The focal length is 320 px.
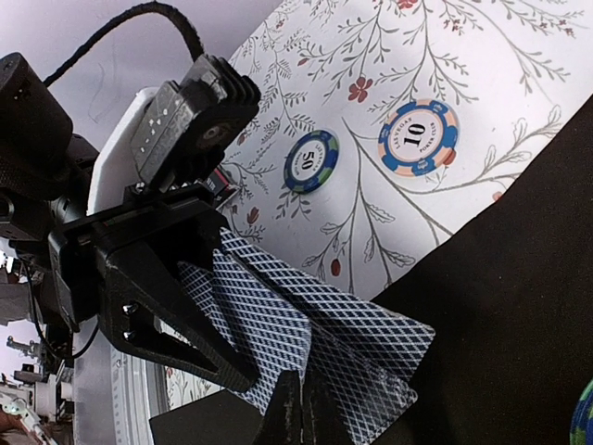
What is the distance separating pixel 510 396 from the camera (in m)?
0.07

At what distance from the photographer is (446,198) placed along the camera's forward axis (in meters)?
0.12

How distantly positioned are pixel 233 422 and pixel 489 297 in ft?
0.48

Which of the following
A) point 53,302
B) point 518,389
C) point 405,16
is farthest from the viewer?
point 53,302

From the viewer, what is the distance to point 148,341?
0.452 ft

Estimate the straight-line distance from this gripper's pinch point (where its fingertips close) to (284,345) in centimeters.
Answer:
2.4

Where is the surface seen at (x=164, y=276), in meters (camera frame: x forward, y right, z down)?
(0.122, -0.056, 0.023)

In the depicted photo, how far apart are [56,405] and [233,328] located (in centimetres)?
98.3

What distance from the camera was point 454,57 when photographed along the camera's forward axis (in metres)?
0.13

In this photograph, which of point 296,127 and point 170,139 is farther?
point 296,127

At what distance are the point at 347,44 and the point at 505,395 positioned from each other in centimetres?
21.6

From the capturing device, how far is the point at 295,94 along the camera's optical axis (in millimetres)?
218

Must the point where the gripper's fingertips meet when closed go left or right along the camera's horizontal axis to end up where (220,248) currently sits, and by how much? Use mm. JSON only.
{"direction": "left", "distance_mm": 38}

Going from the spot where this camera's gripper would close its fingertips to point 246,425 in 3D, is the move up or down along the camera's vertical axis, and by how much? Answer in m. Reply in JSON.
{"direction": "down", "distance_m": 0.058}

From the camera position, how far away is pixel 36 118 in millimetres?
116

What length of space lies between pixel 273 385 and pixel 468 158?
0.398 feet

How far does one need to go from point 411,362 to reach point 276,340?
5.3cm

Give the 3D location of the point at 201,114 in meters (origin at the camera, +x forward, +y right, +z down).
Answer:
(0.094, -0.031, -0.034)

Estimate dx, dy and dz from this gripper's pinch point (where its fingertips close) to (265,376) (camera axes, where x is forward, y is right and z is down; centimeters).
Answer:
(2.7, -1.5, 1.3)

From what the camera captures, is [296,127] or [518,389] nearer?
[518,389]

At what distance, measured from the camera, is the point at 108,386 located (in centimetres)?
33.2

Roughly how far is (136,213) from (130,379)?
255mm

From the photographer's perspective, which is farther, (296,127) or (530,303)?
(296,127)

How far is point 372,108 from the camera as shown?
0.523 feet

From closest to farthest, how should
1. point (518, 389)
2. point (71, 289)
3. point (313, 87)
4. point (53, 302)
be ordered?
point (518, 389) < point (71, 289) < point (313, 87) < point (53, 302)

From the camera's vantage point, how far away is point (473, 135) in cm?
11.4

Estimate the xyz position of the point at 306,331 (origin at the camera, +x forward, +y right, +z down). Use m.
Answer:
(0.111, 0.003, 0.041)
